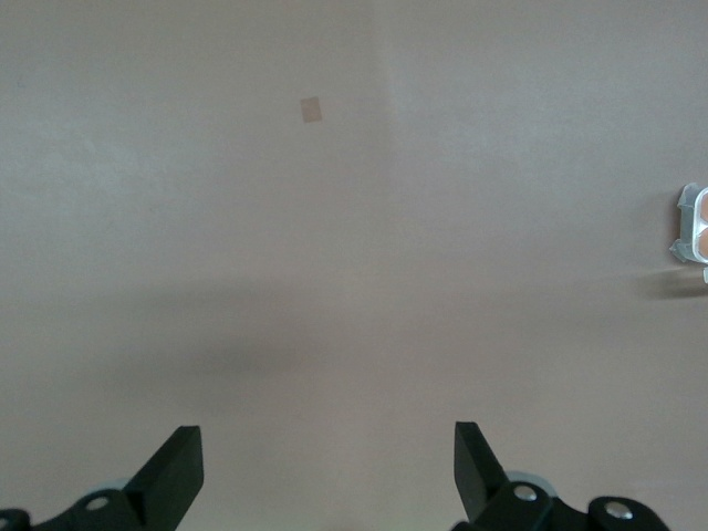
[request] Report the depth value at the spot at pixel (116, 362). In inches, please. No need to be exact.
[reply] 24 inches
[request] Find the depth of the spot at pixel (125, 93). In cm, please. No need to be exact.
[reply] 54 centimetres
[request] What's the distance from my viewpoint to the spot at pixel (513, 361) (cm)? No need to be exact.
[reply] 60 centimetres
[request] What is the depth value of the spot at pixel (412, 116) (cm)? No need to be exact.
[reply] 55 centimetres
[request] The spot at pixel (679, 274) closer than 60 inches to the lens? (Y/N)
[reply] Y
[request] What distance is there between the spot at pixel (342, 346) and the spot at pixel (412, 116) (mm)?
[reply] 320 millimetres
